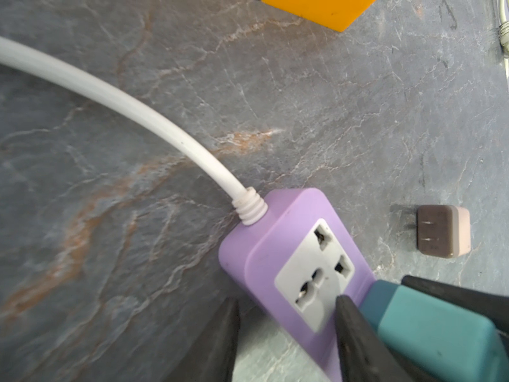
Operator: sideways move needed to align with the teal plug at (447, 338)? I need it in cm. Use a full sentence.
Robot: The sideways correction needed to align the end effector with the teal plug at (447, 338) is 5.8 cm to the right.
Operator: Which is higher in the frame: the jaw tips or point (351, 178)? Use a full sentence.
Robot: Point (351, 178) is higher in the frame.
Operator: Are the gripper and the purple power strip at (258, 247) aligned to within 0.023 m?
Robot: no
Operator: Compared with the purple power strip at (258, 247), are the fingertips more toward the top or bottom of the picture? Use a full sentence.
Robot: The fingertips are nearer the bottom of the picture than the purple power strip at (258, 247).
